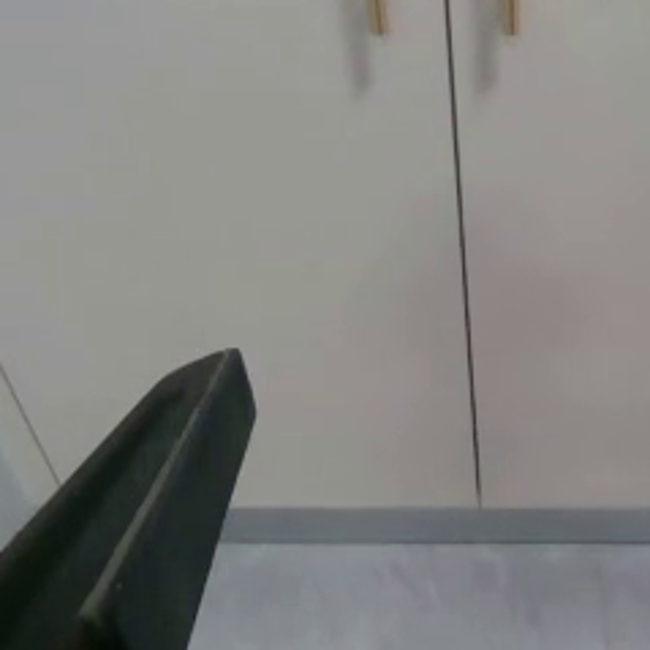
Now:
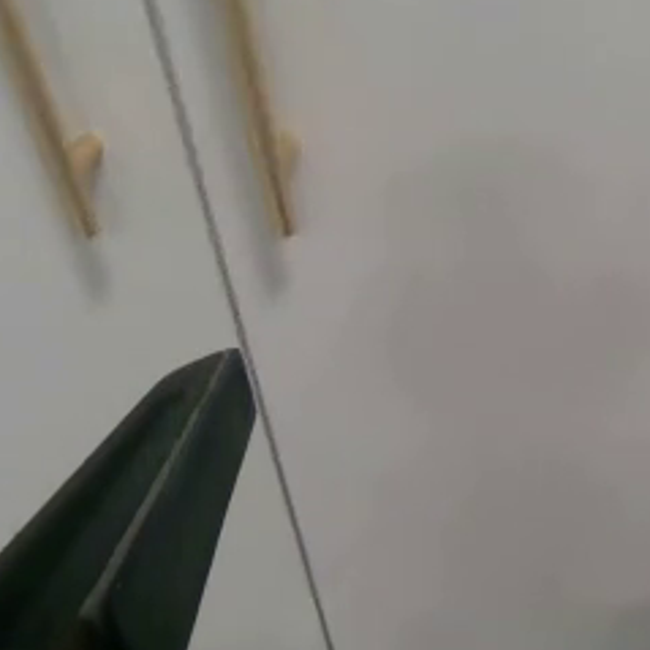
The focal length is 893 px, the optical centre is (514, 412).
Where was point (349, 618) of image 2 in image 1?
[495, 376]
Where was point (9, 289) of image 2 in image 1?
[310, 78]
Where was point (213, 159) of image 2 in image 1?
out of view
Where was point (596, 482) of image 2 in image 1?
out of view
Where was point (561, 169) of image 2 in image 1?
out of view
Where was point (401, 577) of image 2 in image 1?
[540, 336]
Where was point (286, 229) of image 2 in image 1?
[519, 25]
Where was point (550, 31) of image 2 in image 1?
out of view
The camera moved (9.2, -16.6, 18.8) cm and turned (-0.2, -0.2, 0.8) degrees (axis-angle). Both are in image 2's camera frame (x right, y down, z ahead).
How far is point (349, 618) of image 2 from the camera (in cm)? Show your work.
In image 1: (495, 376)
Lens distortion: small
Corrected for the turn = (495, 376) rotated by (0.2, 0.2, -0.8) degrees = (498, 373)
Disparity in y = 373 - 618 = -245 px
Pixels from centre = 373 - 412 = -39 px
Depth = (focal length * move down - pixels from centre * move ahead) / disparity = (893 * (-16.6) - (-39) * 18.8) / (-245) = (-14823.8 - (-733.2)) / (-245) = -14090.6 / (-245) = 57.5 cm
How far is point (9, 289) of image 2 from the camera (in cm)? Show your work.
In image 1: (310, 78)
Lens distortion: small
Corrected for the turn = (310, 78) rotated by (0.2, 0.2, -0.8) degrees = (308, 78)
Disparity in x = 308 - 9 = 299 px
Pixels from centre = 308 - 514 = -206 px
Depth = (focal length * move right - pixels from centre * move ahead) / disparity = (893 * 9.2 - (-206) * 18.8) / 299 = (8215.6 - (-3872.8)) / 299 = 12088.4 / 299 = 40.4 cm
